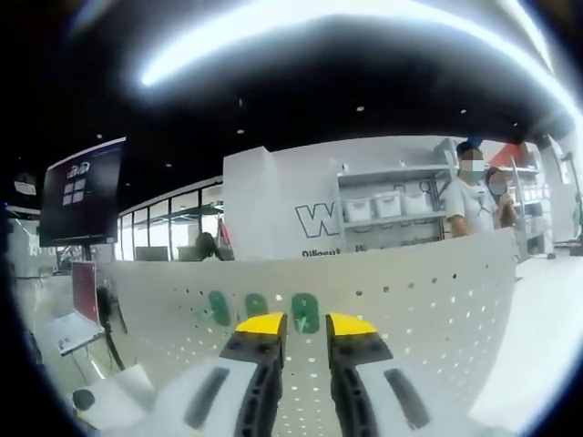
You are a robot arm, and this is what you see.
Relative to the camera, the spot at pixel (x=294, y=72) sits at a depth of 1594 mm.
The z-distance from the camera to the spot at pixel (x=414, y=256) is 158 mm.
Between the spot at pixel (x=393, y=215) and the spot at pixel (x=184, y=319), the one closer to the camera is the spot at pixel (x=184, y=319).
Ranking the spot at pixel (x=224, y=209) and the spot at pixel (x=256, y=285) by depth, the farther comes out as the spot at pixel (x=224, y=209).
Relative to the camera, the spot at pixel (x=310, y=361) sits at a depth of 171 mm.
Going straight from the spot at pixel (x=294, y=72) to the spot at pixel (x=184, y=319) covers 2240 mm.
